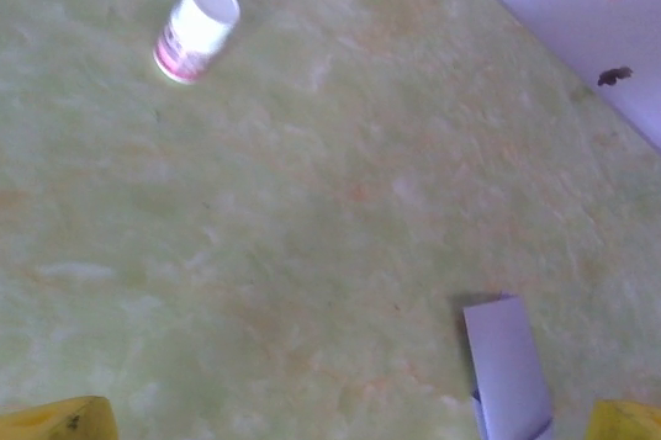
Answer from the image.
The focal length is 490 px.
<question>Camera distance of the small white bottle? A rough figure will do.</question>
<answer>23 cm</answer>
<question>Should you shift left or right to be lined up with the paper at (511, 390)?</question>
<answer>right</answer>
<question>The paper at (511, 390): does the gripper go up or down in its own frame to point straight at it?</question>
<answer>down</answer>
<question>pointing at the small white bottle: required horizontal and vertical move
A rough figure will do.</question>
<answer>8 cm left and 5 cm up</answer>
